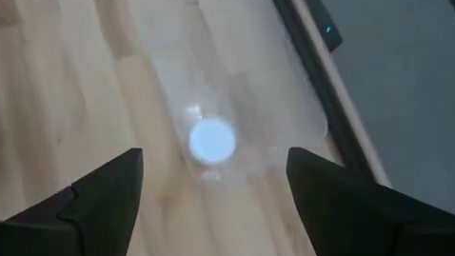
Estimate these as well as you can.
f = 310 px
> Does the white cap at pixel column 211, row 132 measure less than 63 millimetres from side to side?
yes
